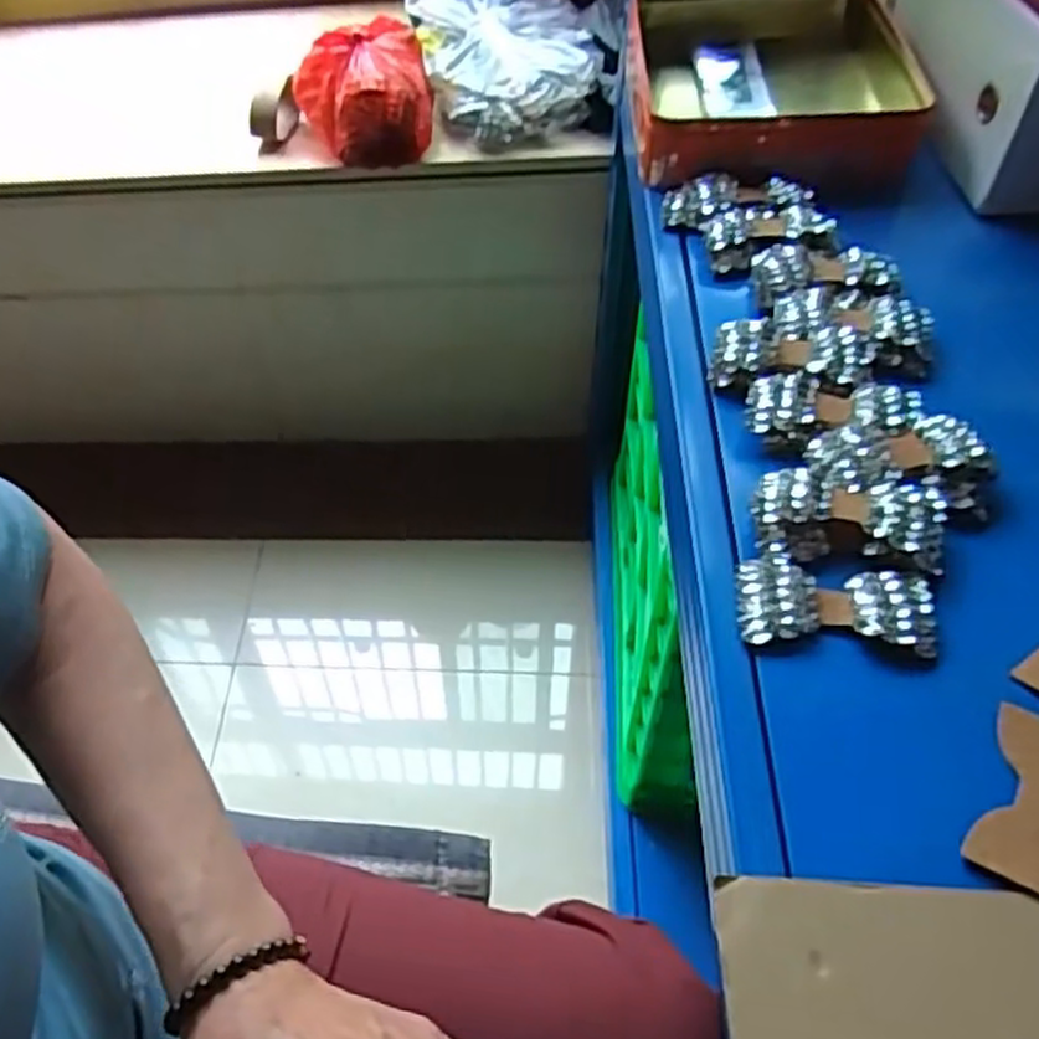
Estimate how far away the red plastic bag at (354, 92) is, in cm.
105.9
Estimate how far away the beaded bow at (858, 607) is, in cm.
44.4
